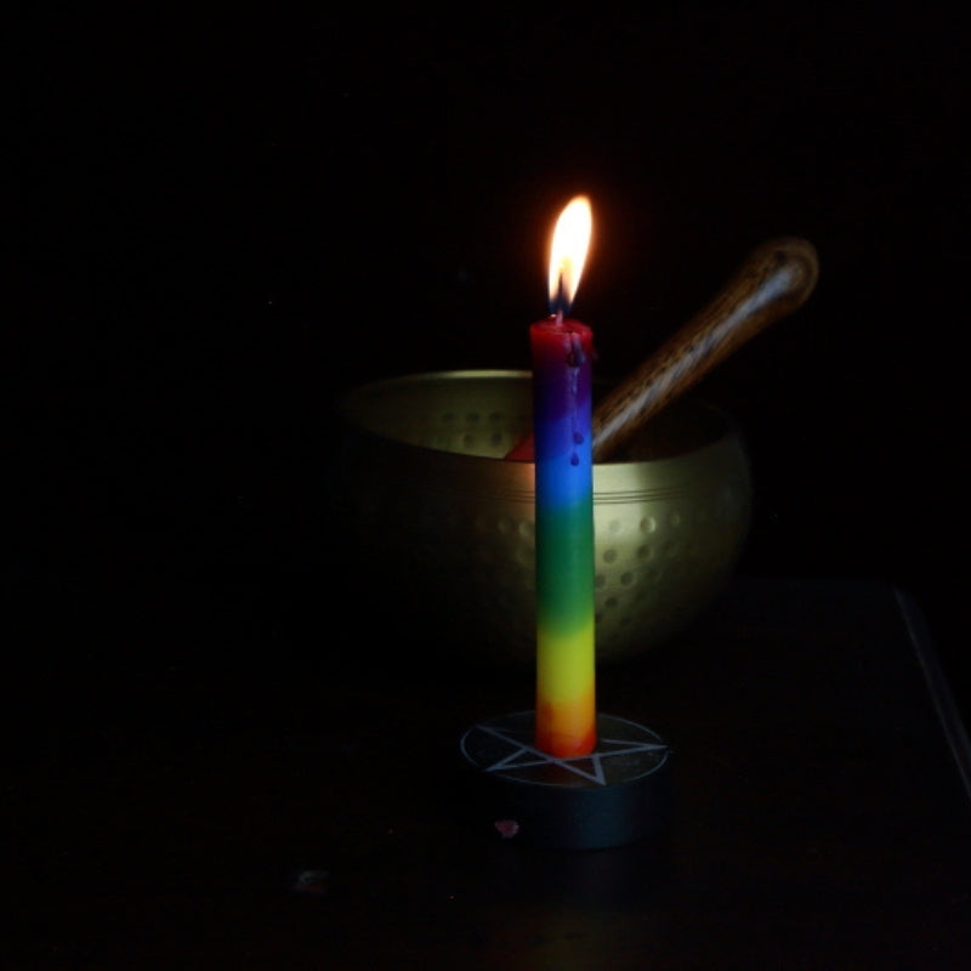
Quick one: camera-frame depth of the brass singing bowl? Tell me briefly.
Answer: It's 105.9 centimetres away.
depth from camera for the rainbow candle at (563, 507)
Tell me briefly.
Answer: It's roughly 97.0 centimetres from the lens.
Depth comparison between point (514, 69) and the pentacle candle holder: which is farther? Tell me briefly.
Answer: Point (514, 69), it's more distant.
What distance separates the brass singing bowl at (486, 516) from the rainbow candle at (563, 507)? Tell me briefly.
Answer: Approximately 9.3 centimetres.
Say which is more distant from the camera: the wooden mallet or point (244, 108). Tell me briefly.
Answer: Farther: point (244, 108)
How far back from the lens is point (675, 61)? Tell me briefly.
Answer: Looks like 128.7 centimetres.
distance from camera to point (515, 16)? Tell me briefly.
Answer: Approximately 128.7 centimetres.
